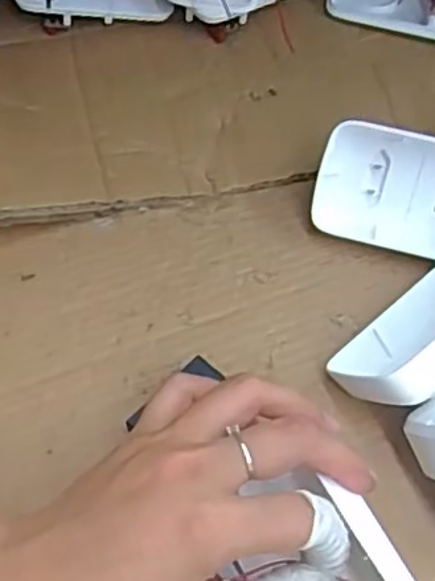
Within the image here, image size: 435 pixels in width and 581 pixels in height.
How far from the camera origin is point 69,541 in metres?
0.250

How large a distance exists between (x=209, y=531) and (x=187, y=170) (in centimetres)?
23.7

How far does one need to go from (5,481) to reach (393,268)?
0.727 ft

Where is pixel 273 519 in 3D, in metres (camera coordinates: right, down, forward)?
(0.019, 0.078, 0.251)

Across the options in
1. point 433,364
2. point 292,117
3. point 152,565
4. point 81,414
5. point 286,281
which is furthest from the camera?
point 292,117

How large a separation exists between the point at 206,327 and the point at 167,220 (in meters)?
0.070

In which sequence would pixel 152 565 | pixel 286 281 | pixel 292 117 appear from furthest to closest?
pixel 292 117, pixel 286 281, pixel 152 565

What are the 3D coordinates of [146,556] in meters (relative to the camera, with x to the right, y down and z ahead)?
(-0.024, 0.088, 0.240)

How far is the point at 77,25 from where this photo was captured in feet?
1.547

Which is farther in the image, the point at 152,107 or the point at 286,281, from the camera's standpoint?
the point at 152,107

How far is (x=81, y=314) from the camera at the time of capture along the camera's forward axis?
382mm

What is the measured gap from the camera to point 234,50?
0.474m

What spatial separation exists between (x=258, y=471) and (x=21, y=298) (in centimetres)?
17.8

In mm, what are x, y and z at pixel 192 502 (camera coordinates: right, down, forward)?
(-8, 71, 244)

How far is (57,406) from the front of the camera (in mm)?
356

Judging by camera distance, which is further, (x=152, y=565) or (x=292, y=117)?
(x=292, y=117)

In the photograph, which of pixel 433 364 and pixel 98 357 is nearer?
pixel 433 364

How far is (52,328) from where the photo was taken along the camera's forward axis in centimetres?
37.6

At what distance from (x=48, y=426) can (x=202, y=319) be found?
0.310ft

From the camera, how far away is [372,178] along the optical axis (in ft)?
1.345

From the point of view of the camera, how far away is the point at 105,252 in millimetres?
405

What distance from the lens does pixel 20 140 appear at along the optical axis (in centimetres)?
42.6

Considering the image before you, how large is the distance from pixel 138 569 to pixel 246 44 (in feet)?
1.120
